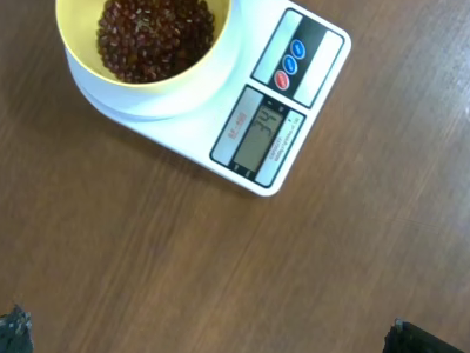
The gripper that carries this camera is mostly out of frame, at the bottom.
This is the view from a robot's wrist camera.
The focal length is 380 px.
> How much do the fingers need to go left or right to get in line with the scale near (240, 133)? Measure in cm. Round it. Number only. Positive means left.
-2
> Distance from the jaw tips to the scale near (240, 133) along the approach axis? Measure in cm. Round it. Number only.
23
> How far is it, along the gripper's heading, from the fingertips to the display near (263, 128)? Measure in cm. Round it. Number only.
23
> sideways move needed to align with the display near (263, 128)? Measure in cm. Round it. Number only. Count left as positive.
-4
